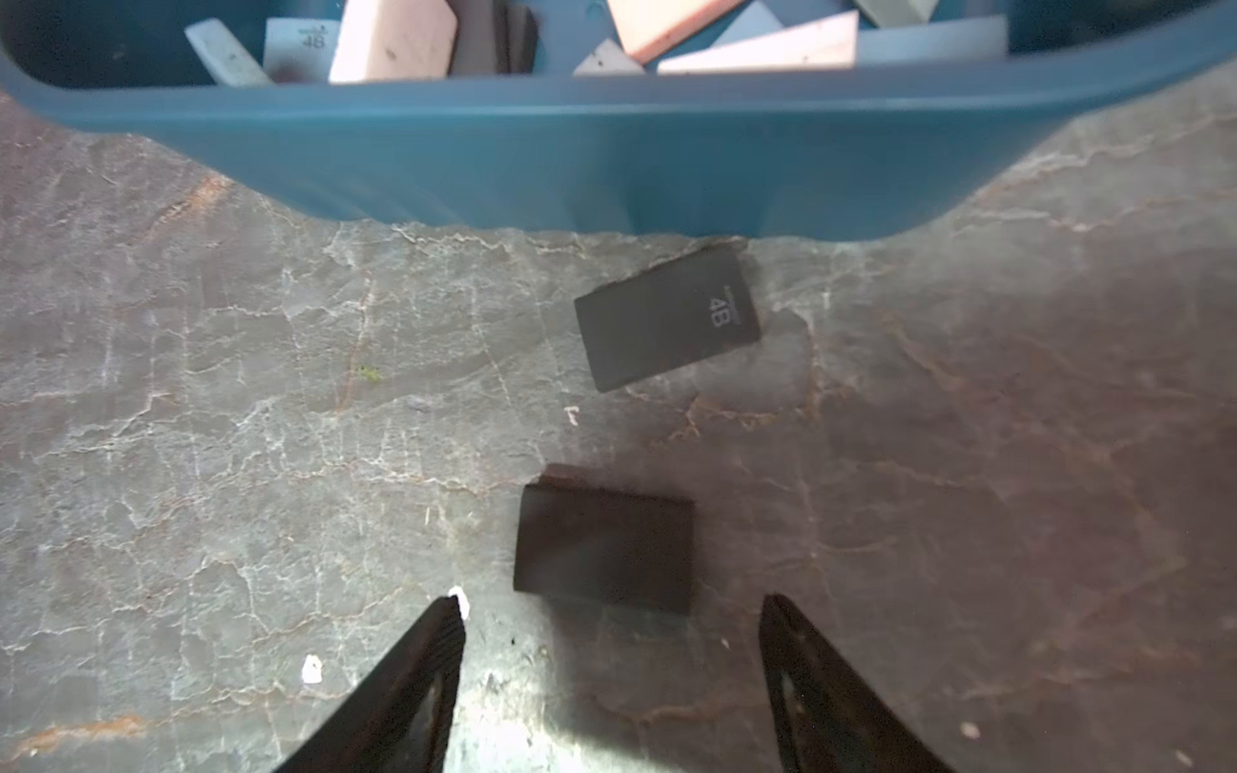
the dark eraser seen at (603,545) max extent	4.4 centimeters
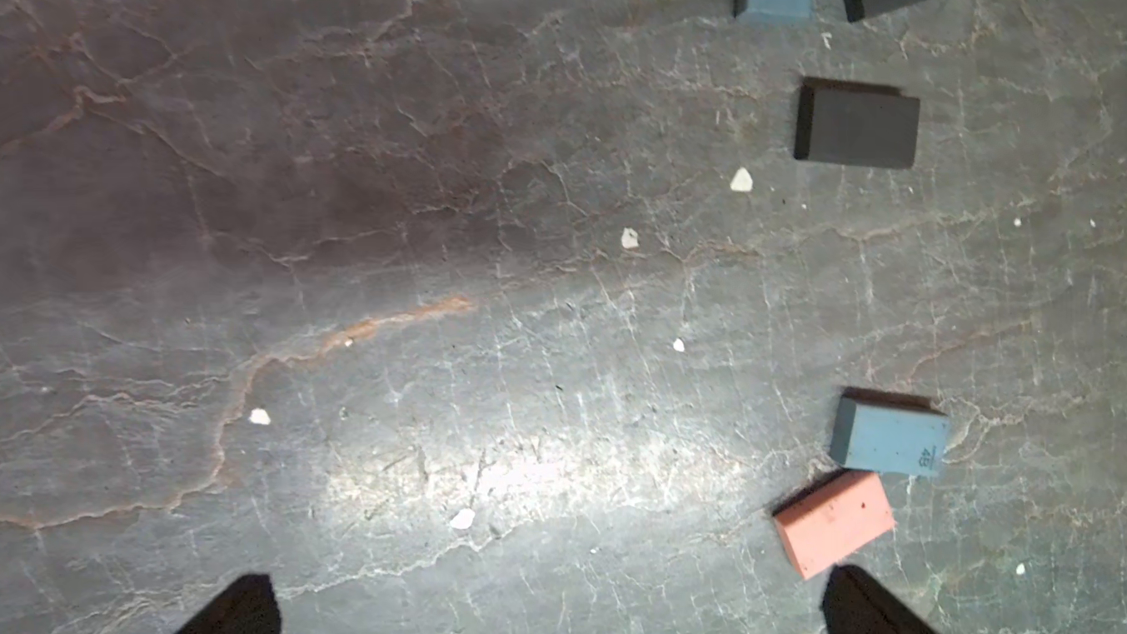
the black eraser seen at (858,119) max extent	4.7 centimeters
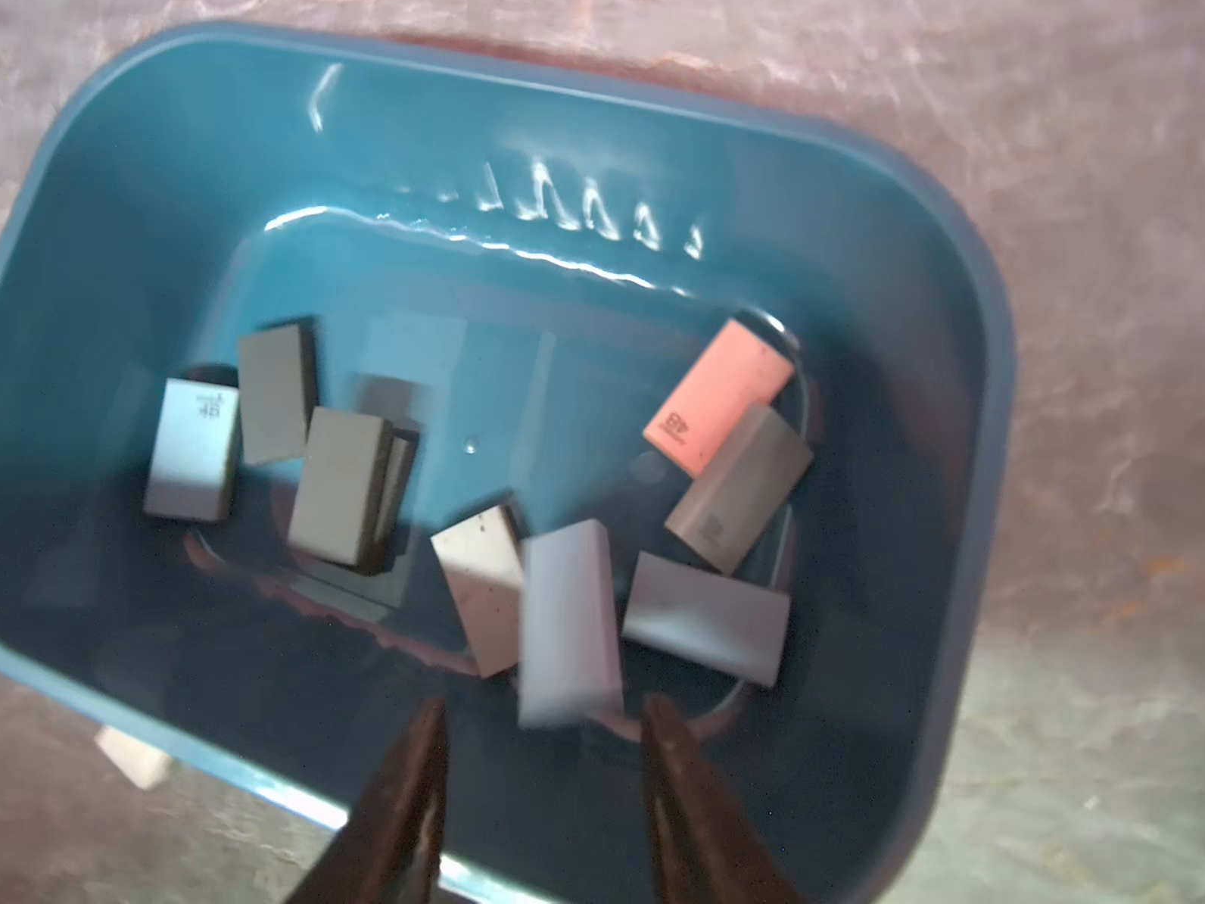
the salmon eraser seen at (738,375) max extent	4.5 centimeters
